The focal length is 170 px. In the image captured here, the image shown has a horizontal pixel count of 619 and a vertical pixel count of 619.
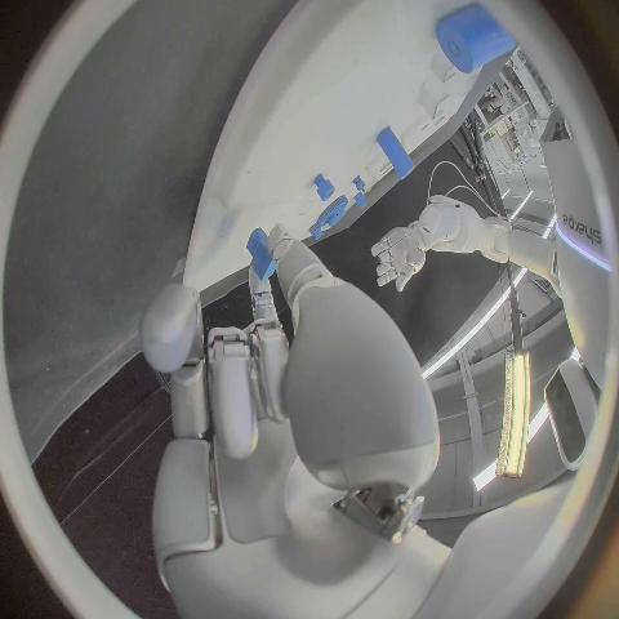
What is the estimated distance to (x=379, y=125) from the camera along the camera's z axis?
98 mm

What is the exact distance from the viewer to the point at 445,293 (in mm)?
966

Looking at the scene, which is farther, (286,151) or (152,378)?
(152,378)

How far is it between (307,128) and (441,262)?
1.26 metres

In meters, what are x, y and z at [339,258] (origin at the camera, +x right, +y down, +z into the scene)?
(0.225, -0.251, 1.043)

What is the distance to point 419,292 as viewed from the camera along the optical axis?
1.01 m

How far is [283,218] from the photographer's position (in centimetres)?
18.1

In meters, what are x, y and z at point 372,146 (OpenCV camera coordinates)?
(0.064, -0.121, 0.127)

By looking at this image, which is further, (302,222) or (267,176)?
(302,222)

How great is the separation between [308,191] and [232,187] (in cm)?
7.9

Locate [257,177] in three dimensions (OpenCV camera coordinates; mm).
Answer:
(-23, -54, 77)

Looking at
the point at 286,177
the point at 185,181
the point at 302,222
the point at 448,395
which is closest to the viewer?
the point at 185,181

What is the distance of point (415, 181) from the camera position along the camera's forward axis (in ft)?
2.01

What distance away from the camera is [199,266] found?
0.432 feet

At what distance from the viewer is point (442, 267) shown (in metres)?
0.93

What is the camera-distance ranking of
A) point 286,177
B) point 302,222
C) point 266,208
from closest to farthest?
1. point 286,177
2. point 266,208
3. point 302,222

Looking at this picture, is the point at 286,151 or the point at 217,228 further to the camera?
the point at 217,228

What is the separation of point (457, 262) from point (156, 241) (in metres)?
1.40

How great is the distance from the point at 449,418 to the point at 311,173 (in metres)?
3.06

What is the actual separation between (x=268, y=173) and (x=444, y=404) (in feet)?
10.38

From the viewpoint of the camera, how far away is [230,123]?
0.181 ft

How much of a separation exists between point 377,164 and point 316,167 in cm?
16.1

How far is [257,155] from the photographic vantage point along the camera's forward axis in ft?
0.21
